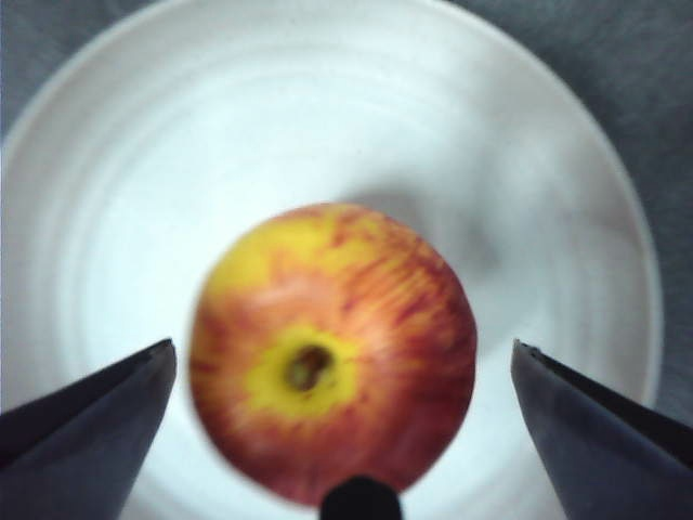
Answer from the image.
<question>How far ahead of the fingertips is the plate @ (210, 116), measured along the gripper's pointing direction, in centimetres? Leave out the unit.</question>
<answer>5.1</answer>
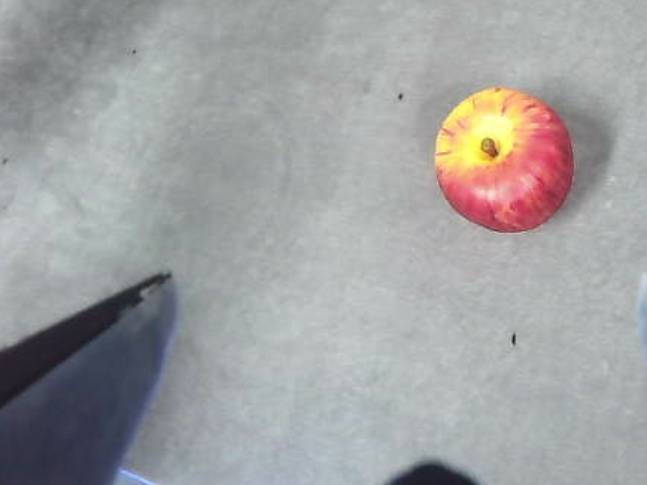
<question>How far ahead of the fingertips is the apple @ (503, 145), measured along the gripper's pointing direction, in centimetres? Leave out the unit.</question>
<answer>19.7</answer>
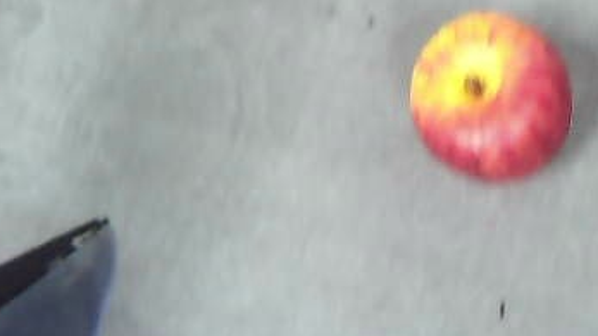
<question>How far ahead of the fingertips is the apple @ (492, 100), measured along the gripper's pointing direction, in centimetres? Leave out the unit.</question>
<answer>18.6</answer>
